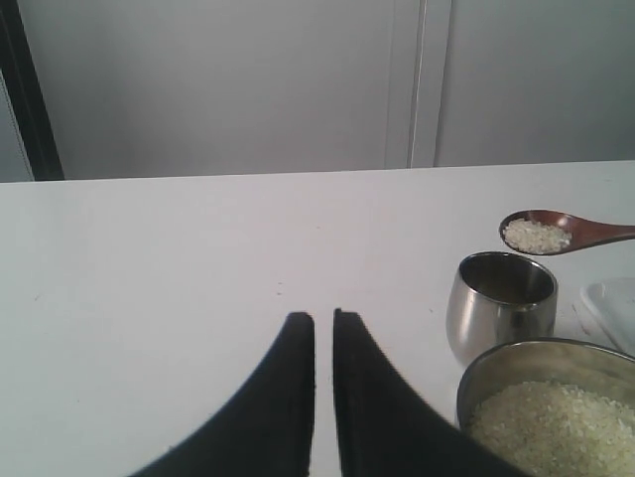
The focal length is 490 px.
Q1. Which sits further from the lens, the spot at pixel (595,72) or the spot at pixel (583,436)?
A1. The spot at pixel (595,72).

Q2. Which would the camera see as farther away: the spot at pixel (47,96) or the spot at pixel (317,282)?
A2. The spot at pixel (47,96).

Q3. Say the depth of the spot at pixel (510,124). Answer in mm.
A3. ~1068 millimetres.

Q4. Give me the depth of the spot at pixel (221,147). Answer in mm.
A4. ~1056 millimetres.

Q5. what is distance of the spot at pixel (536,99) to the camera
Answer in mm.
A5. ~1041 millimetres.

